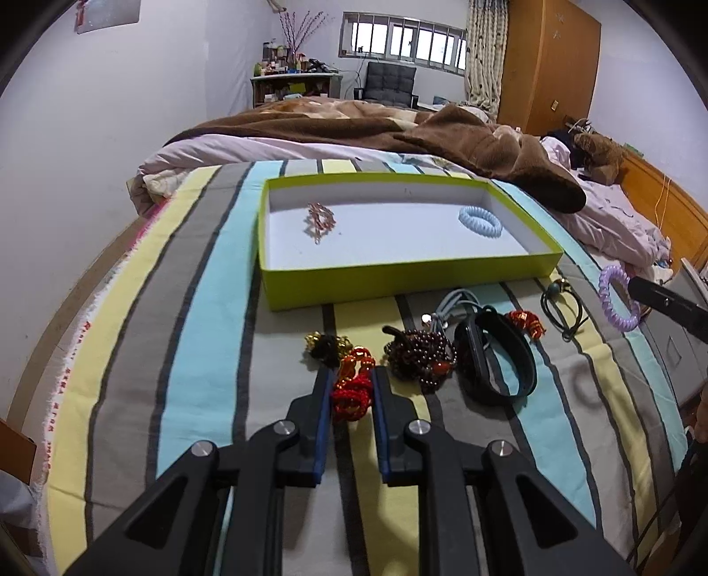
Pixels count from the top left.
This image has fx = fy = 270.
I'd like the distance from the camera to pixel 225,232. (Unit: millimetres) about 232mm
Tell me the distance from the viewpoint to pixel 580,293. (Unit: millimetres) about 219mm
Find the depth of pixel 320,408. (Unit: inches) about 3.4in
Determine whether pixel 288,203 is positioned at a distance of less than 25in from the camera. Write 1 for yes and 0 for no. 1
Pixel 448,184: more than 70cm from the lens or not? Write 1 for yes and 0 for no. 0
